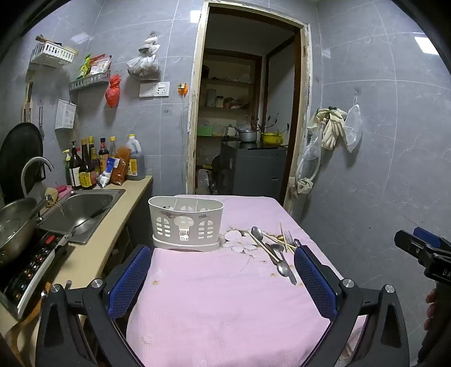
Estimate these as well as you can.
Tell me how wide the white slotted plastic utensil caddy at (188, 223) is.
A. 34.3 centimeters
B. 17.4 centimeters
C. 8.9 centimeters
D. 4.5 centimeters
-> B
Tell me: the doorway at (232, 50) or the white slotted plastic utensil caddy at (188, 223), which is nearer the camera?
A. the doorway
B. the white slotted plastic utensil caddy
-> B
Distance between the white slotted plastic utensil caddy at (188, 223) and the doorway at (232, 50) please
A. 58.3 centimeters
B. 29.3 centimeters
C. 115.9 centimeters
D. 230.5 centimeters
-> D
